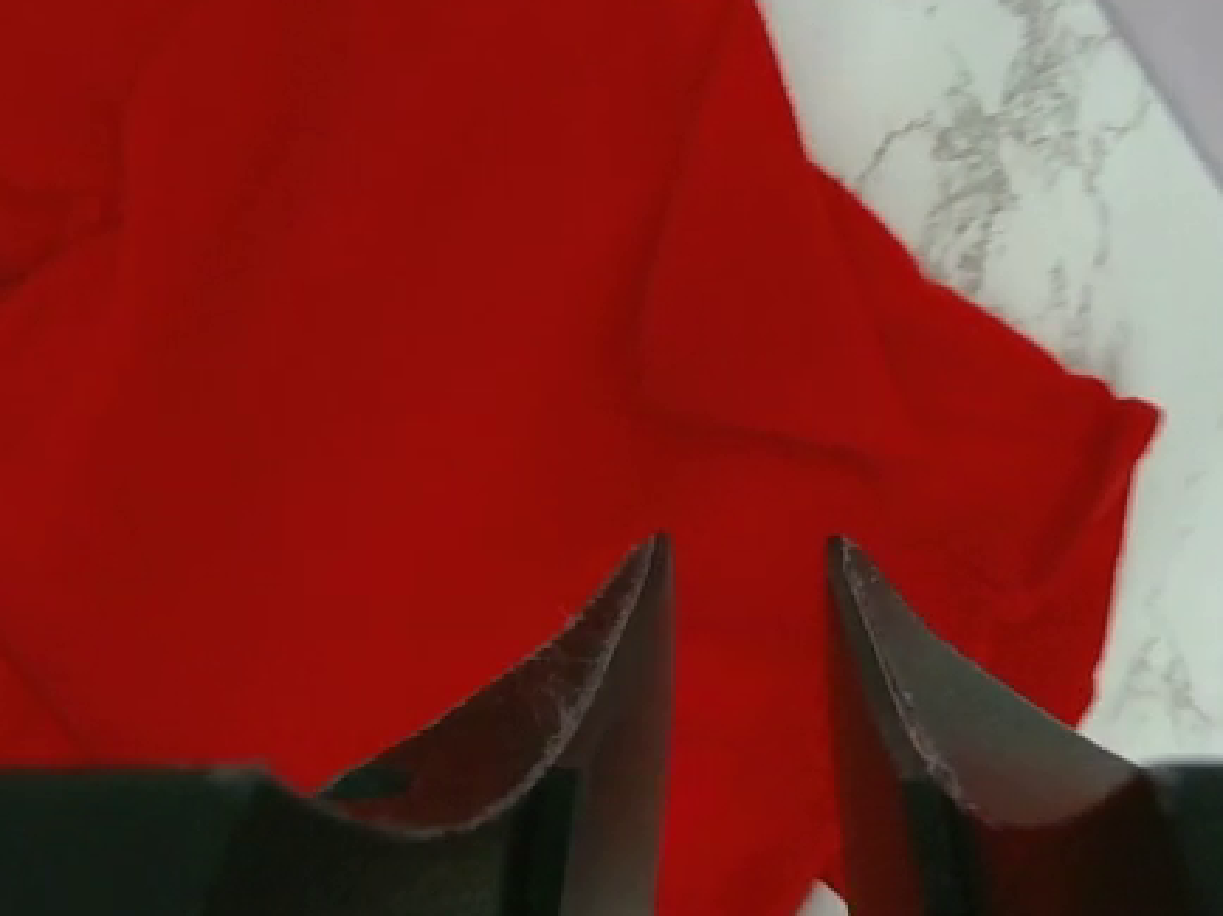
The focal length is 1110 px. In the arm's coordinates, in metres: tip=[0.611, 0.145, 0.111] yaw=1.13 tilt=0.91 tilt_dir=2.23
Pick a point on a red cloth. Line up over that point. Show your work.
Red cloth: pixel (362, 246)
Spot straight below the gripper: (540, 491)
Gap right in the picture ≈ -0.033 m
Gap up in the picture ≈ 0.047 m
Picture right, in the arm's axes = (cos(yaw), sin(yaw)) = (cos(1.13), sin(1.13)) = (0.427, 0.904)
Picture up, in the arm's axes = (-sin(yaw), cos(yaw)) = (-0.904, 0.427)
Move = gap right × picture right + gap up × picture up = -0.033 × (0.427, 0.904) + 0.047 × (-0.904, 0.427) = (-0.057, -0.010) m
Goal = tip + move = (0.611, 0.145) + (-0.057, -0.010) = (0.554, 0.135) m
Distance to move = √((-0.057)² + (-0.010)²) = 0.058 m
Lined up to begin with (within 0.02 m)? 0.058 ≥ 0.02, so no
